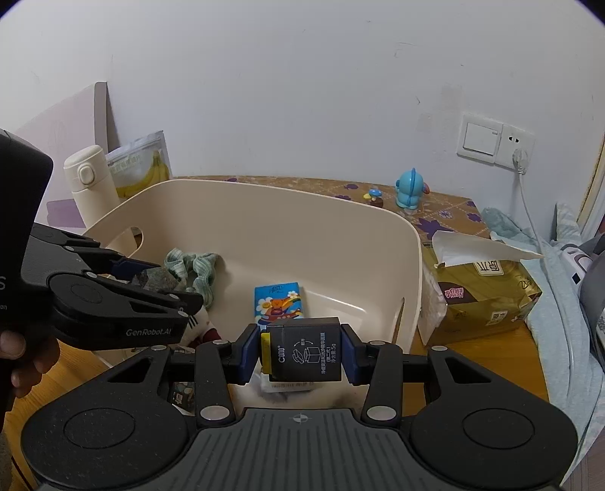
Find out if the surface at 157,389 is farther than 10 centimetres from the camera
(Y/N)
N.

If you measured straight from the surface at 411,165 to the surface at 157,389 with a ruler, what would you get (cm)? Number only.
54.2

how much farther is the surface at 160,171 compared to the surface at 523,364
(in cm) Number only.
19.1

